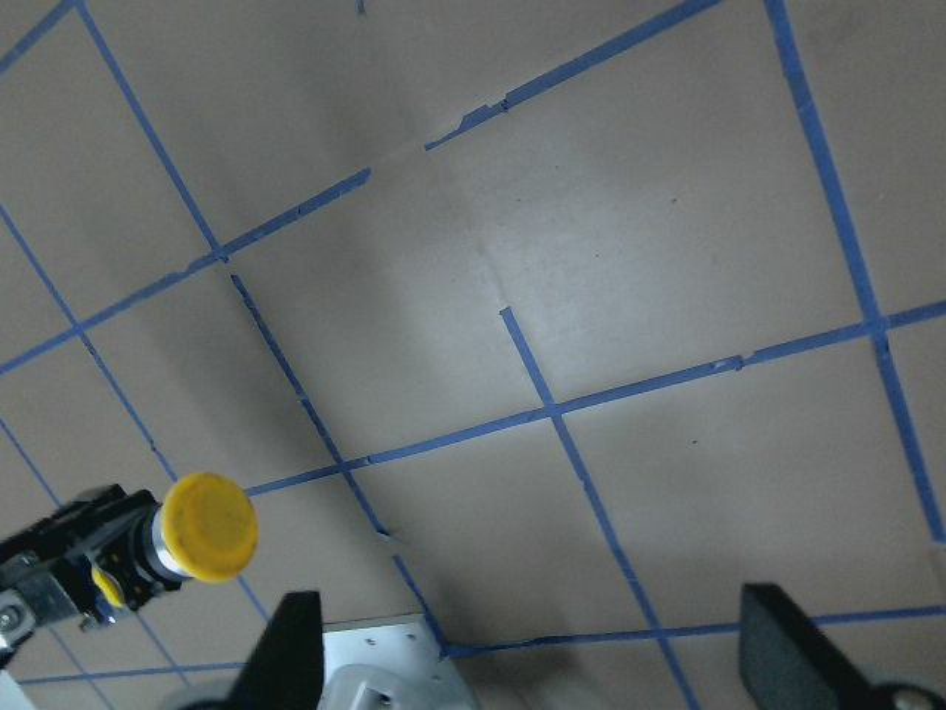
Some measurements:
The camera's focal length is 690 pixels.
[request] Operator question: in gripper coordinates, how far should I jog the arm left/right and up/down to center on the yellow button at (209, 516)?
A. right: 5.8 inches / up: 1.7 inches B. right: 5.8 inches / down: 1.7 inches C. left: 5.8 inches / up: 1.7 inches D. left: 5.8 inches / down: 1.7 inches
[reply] D. left: 5.8 inches / down: 1.7 inches
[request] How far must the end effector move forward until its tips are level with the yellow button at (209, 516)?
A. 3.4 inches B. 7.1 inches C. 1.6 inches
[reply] B. 7.1 inches
